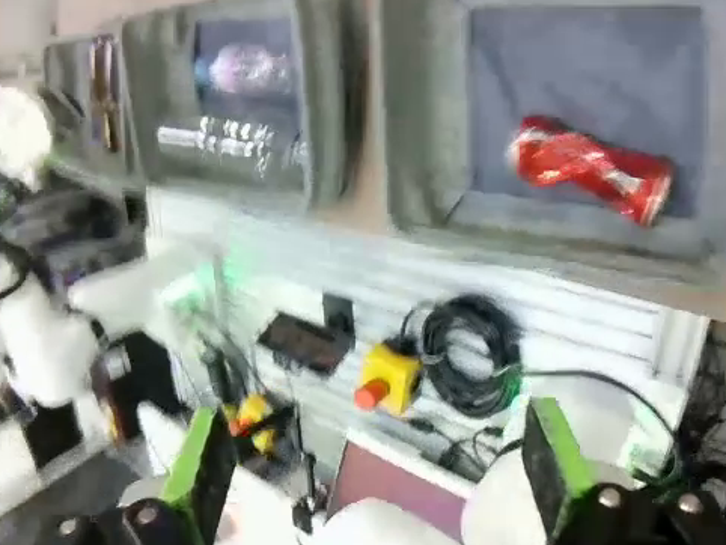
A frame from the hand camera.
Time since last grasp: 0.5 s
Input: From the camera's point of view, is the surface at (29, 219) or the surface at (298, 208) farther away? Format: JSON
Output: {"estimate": "surface at (29, 219)"}
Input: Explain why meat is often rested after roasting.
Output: Resting helps the meat hold on to its juices when it is carved.
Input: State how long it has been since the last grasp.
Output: 0.5 s
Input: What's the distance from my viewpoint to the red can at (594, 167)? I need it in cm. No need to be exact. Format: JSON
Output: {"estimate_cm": 37}
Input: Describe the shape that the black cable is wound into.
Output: A round loop
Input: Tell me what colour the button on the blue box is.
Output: The box is yellow; its button is red
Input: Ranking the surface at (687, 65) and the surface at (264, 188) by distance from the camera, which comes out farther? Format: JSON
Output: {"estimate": "surface at (264, 188)"}
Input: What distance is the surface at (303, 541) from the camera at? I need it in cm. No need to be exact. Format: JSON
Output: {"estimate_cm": 92}
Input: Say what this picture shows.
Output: A blurry view past green-tipped gripper fingers shows grey bins holding discarded-looking items above a cluttered area with cables and electronics.
